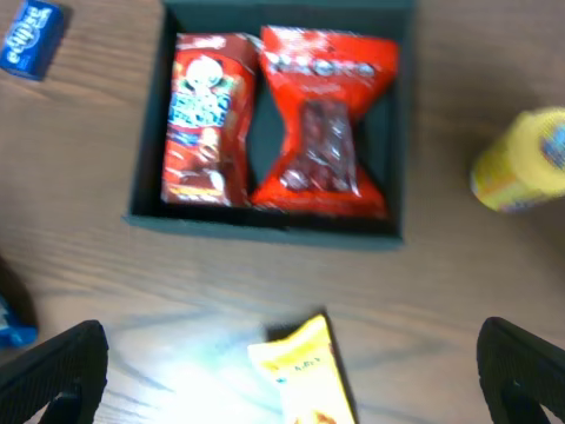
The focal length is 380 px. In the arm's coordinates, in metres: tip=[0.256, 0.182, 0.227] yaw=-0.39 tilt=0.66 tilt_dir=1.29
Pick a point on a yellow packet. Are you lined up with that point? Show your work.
Yellow packet: pixel (293, 359)
Where the gripper would land if lowered straight down: (310, 315)
Gap right in the image ≈ -0.012 m
Gap up in the image ≈ -0.033 m
Image right, in the arm's axes = (cos(yaw), sin(yaw)) = (cos(-0.39), sin(-0.39)) = (0.925, -0.380)
Image up, in the arm's axes = (-sin(yaw), cos(yaw)) = (0.380, 0.925)
Move = gap right × image right + gap up × image up = -0.012 × (0.925, -0.380) + (-0.033) × (0.380, 0.925) = (-0.024, -0.026) m
New position = tip + move = (0.256, 0.182) + (-0.024, -0.026) = (0.232, 0.156) m
Length of the move = √((-0.024)² + (-0.026)²) = 0.035 m
Lined up (within 0.02 m)? 0.035 ≥ 0.02, so no
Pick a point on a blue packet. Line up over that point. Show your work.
Blue packet: pixel (37, 30)
Where the gripper would land if lowered straight down: (310, 315)
Gap right in the image ≈ -0.266 m
Gap up in the image ≈ 0.267 m
Image right, in the arm's axes = (cos(yaw), sin(yaw)) = (cos(-0.39), sin(-0.39)) = (0.925, -0.380)
Image up, in the arm's axes = (-sin(yaw), cos(yaw)) = (0.380, 0.925)
Move = gap right × image right + gap up × image up = -0.266 × (0.925, -0.380) + 0.267 × (0.380, 0.925) = (-0.145, 0.348) m
New position = tip + move = (0.256, 0.182) + (-0.145, 0.348) = (0.111, 0.530) m
Length of the move = √((-0.145)² + 0.348²) = 0.377 m
Lined up before the move (within 0.02 m)? 0.377 ≥ 0.02, so no
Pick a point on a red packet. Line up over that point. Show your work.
Red packet: pixel (330, 70)
Where the gripper would land if lowered straight down: (310, 315)
Gap right in the image ≈ 0.018 m
Gap up in the image ≈ 0.193 m
Image right, in the arm's axes = (cos(yaw), sin(yaw)) = (cos(-0.39), sin(-0.39)) = (0.925, -0.380)
Image up, in the arm's axes = (-sin(yaw), cos(yaw)) = (0.380, 0.925)
Move = gap right × image right + gap up × image up = 0.018 × (0.925, -0.380) + 0.193 × (0.380, 0.925) = (0.090, 0.172) m
New position = tip + move = (0.256, 0.182) + (0.090, 0.172) = (0.346, 0.354) m
Length of the move = √(0.090² + 0.172²) = 0.194 m
Lined up before the move (within 0.02 m)? 0.194 ≥ 0.02, so no
